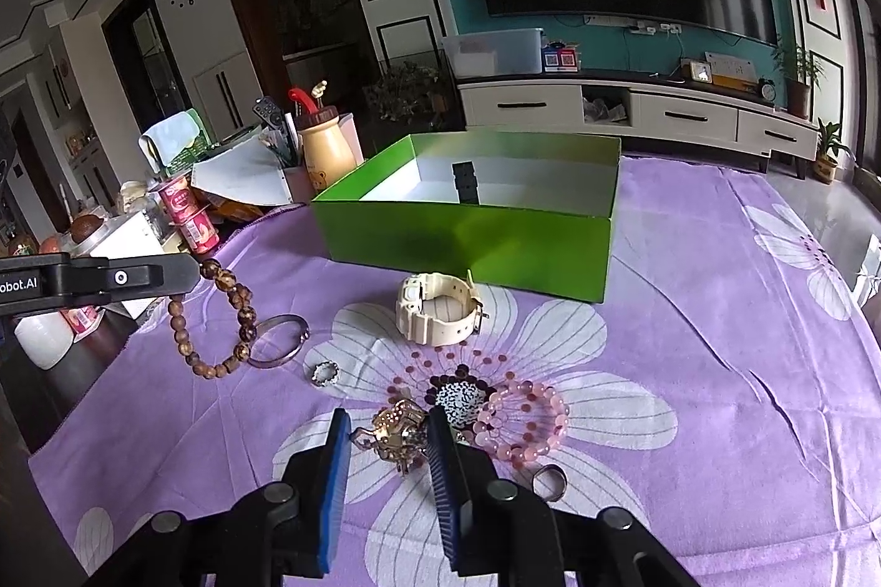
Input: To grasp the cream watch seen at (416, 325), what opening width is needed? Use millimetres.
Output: 62
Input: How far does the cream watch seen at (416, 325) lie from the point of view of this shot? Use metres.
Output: 0.265
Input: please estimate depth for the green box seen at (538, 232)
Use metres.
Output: 0.256
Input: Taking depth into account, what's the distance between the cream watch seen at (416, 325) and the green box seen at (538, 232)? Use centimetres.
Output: 11.0
